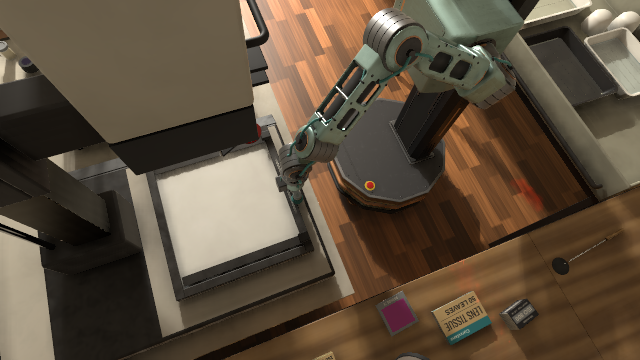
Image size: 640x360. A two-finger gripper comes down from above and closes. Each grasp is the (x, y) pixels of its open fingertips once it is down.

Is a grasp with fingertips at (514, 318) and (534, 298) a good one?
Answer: No

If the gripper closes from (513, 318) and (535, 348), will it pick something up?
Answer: No

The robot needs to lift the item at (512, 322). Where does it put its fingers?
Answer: [[506, 301], [526, 327]]

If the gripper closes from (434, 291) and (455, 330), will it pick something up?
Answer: No

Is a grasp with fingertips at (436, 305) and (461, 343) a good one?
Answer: Yes

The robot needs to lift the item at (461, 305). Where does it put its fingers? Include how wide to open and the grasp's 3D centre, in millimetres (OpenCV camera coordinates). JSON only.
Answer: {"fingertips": [[451, 298], [472, 337]], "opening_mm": 90, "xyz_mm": [316, 306, 833]}

